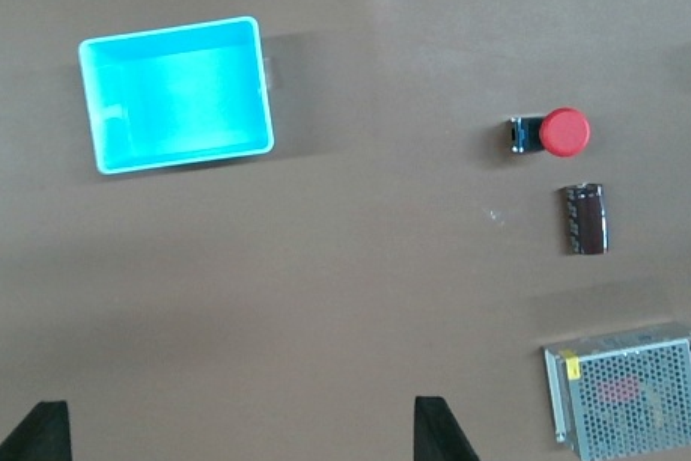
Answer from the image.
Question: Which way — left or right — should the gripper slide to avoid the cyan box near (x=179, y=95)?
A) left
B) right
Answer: B

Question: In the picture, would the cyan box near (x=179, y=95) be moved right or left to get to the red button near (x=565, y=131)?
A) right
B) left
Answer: A

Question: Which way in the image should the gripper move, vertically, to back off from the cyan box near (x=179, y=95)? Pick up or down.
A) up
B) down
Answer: B

